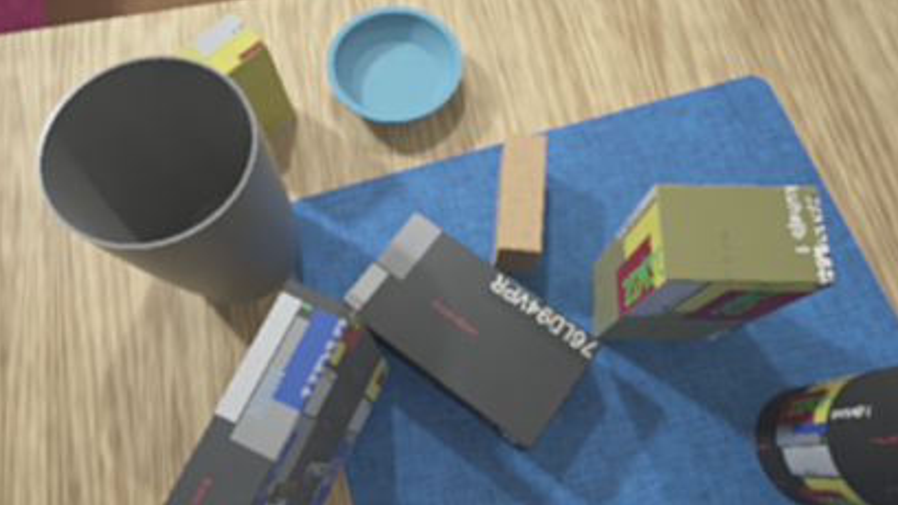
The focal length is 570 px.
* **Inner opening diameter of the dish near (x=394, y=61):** 7.8 centimeters
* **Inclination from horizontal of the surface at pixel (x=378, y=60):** 1°
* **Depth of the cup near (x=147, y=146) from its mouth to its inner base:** 11.4 centimeters
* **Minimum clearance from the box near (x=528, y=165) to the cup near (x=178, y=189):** 11.4 centimeters
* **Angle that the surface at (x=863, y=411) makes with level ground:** 90°
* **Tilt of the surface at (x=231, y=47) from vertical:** 90°
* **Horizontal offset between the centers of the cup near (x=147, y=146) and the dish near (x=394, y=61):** 15.1 centimeters
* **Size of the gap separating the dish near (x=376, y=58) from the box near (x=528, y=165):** 4.8 centimeters
